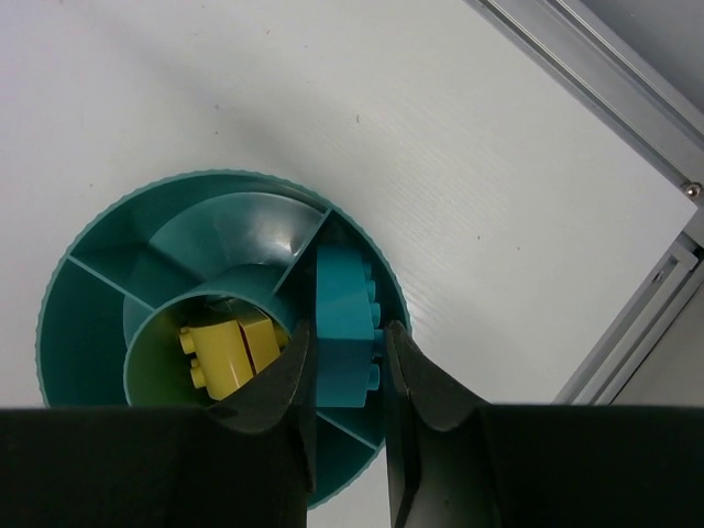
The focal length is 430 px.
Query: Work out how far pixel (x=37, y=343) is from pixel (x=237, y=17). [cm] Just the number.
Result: 19.9
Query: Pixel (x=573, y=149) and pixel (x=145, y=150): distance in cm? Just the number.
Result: 26.1
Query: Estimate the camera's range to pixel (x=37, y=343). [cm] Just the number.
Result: 16.6
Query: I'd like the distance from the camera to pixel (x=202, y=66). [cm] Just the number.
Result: 24.7
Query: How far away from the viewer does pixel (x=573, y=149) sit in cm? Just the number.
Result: 27.3
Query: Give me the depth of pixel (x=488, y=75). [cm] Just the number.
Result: 26.3
